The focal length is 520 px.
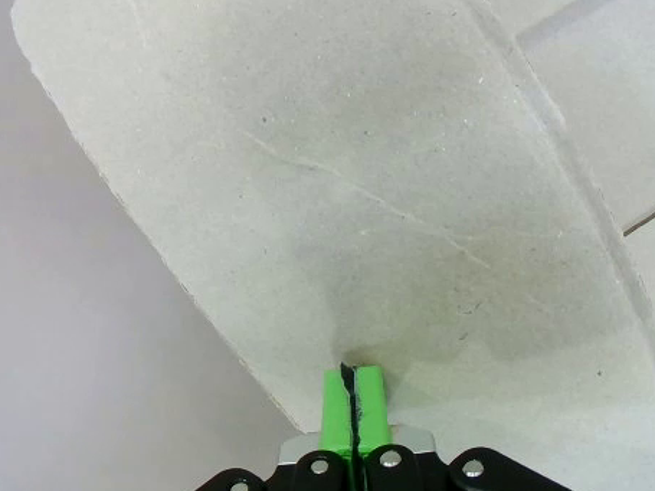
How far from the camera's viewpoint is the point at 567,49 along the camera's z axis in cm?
18.3

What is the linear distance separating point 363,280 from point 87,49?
9.9cm

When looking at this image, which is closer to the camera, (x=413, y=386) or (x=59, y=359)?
(x=413, y=386)

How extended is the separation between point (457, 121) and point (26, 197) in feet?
0.75

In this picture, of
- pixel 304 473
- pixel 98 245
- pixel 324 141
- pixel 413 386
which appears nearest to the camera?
pixel 304 473

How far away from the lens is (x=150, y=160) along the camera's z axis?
0.14 meters

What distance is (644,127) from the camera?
7.36 inches

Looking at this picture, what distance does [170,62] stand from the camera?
0.12 m

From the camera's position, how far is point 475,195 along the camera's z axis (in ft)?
0.37

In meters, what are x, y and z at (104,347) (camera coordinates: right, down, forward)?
(-0.122, 0.056, 0.265)

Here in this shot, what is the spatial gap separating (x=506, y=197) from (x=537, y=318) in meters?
0.03

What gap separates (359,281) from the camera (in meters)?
0.13

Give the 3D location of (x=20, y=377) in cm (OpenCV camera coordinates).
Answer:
(-19.6, 8.5, 28.7)

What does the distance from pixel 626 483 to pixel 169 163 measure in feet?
0.56

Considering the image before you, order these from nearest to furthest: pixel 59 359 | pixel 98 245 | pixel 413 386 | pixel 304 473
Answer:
1. pixel 304 473
2. pixel 413 386
3. pixel 98 245
4. pixel 59 359

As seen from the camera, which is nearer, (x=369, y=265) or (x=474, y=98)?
(x=474, y=98)

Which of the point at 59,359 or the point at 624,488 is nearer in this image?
the point at 624,488

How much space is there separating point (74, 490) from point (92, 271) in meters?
0.19

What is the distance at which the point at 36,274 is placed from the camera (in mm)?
256

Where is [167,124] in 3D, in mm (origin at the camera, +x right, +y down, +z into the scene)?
(-42, -32, 130)

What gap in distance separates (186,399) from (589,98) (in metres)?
0.24

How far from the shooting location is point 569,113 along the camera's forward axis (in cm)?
19.0

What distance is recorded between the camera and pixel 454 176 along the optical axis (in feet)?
0.37
